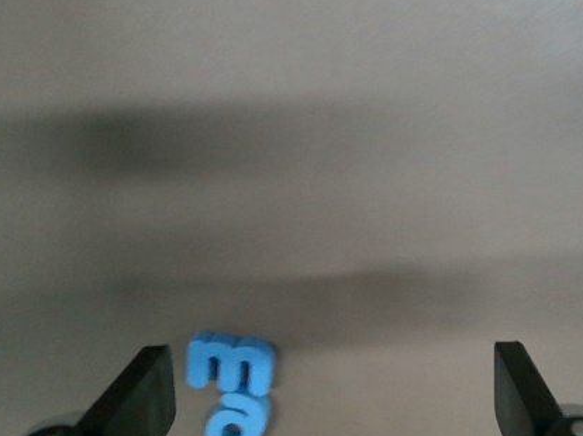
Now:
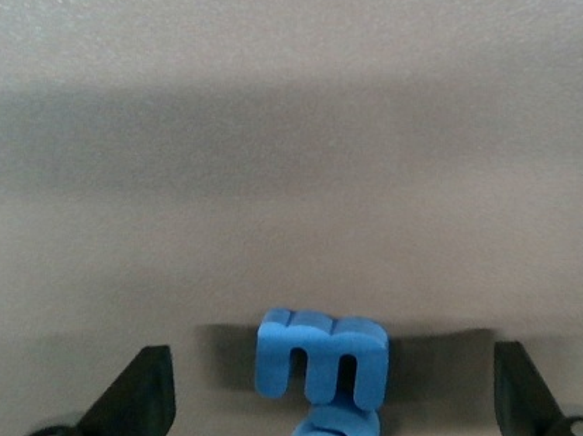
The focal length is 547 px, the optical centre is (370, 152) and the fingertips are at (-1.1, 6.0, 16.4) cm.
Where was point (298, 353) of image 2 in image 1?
[213, 360]
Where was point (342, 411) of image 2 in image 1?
[243, 396]
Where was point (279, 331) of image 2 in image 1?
[201, 346]
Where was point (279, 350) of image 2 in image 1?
[201, 358]
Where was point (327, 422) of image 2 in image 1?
[233, 404]
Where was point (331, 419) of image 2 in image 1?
[235, 402]
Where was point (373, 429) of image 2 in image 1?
[263, 407]
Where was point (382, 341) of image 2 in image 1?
[267, 353]
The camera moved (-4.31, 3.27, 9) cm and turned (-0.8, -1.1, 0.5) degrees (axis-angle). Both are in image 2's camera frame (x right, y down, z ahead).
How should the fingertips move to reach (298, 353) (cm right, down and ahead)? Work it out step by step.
In image 1: (213, 360)
Lens distortion: small
Corrected for the turn = (213, 360) rotated by (0.8, 1.1, -0.5) degrees = (227, 352)
Shift in x = 227 - 298 = -71 px
Pixels from centre = 227 - 370 = -143 px
Depth = (focal length × move right - pixels from centre × move ahead) / shift = (547 × (-4.31) - (-143) × 9) / (-71) = (-2357.57 - (-1287)) / (-71) = -1070.57 / (-71) = 15.1 cm
Right of the camera = (x - centre x) × depth / focal length = (298 - 370) × 15.1 / 547 = -2.0 cm
Down from the camera = (y - centre y) × depth / focal length = (353 - 152) × 15.1 / 547 = 5.5 cm
Offset = (right, down, depth) - fingertips = (-2.0, 5.5, 15.1) - (-1.1, 6.0, 16.4) = (-0.9, -0.5, -1.3) cm
Would closing now pinch that exact spot? yes
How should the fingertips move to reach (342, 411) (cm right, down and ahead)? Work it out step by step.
In image 1: (243, 396)
Lens distortion: small
Corrected for the turn = (243, 396) rotated by (0.8, 1.1, -0.5) degrees = (257, 387)
Shift in x = 257 - 342 = -85 px
Pixels from centre = 257 - 370 = -113 px
Depth = (focal length × move right - pixels from centre × move ahead) / shift = (547 × (-4.31) - (-113) × 9) / (-85) = (-2357.57 - (-1017)) / (-85) = -1340.57 / (-85) = 15.8 cm
Right of the camera = (x - centre x) × depth / focal length = (342 - 370) × 15.8 / 547 = -0.8 cm
Down from the camera = (y - centre y) × depth / focal length = (411 - 152) × 15.8 / 547 = 7.5 cm
Offset = (right, down, depth) - fingertips = (-0.8, 7.5, 15.8) - (-1.1, 6.0, 16.4) = (0.3, 1.5, -0.6) cm
Would closing now pinch that exact spot? maybe
